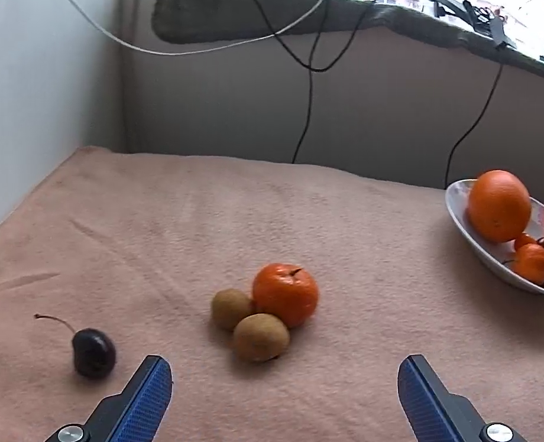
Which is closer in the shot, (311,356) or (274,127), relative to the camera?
(311,356)

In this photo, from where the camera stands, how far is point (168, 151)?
0.541 metres

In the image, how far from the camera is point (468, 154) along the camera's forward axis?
50.4 cm

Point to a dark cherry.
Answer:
(93, 351)

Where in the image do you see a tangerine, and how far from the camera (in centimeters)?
[287,294], 20.5 centimeters

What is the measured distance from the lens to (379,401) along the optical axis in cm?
17.4

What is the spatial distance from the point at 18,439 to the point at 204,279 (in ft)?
0.523

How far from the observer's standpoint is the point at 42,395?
153 mm

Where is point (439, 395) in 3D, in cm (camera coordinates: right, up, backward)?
(4.4, -4.5, -8.0)

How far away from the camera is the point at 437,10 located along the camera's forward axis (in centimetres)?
72.1

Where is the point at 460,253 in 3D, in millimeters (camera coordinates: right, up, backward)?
(169, -26, -293)

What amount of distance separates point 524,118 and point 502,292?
0.375m

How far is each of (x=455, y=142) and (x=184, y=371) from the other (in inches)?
19.58

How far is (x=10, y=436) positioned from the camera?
128mm

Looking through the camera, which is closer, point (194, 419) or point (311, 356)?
point (194, 419)

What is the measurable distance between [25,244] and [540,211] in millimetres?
515

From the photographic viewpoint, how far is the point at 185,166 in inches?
14.49

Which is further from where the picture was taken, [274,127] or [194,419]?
[274,127]

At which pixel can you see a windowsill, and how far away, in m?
(352, 13), 0.415 m

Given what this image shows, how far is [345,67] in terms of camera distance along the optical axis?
453 millimetres
